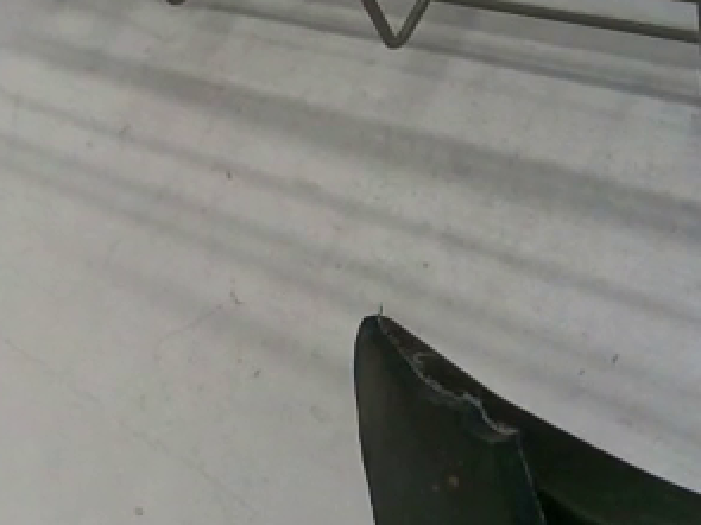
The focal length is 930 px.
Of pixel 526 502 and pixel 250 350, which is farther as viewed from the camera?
pixel 250 350

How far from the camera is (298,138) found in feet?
1.26

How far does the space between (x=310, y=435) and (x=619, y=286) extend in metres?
0.11

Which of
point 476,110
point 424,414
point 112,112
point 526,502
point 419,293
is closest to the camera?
point 526,502

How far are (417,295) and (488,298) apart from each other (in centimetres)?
2.5

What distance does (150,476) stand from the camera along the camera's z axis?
13.40 inches

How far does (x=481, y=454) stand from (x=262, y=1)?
36.3 cm

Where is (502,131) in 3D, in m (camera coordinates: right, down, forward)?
(0.054, -0.048, 0.353)

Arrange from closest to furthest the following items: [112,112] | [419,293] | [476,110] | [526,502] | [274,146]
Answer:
[526,502] → [419,293] → [476,110] → [274,146] → [112,112]

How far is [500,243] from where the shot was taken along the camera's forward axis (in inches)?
13.18

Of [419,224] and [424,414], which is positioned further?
[419,224]

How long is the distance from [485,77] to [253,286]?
0.392 feet

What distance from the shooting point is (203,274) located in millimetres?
371

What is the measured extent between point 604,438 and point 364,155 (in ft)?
0.45

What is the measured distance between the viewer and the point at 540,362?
31.3cm

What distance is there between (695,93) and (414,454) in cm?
25.6

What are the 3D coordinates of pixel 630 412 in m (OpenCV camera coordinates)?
(0.082, 0.045, 0.297)

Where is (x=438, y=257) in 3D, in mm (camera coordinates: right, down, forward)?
(30, -2, 340)

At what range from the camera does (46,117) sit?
17.43 inches

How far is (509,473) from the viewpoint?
8.8 centimetres

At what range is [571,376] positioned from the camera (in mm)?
307

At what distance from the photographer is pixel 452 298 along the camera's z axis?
0.33 m

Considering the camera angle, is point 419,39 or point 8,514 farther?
point 419,39
